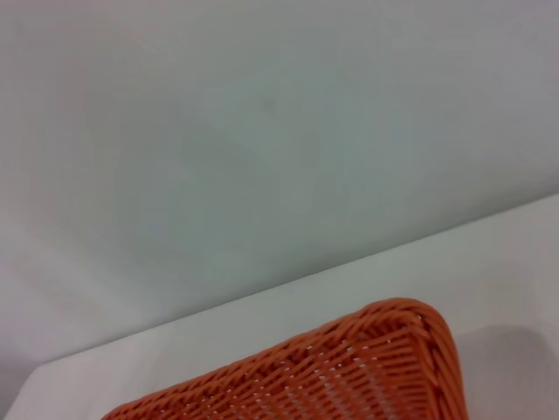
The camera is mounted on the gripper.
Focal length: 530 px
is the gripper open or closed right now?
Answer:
i can't tell, because no part of the gripper is visible in the photo.
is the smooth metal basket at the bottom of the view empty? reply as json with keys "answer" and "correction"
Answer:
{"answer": "can't tell, the inside isn't in view", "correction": "the basket is woven, not smooth metal"}
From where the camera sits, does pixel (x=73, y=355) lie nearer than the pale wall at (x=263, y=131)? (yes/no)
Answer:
No.
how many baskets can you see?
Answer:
there's one basket in view.
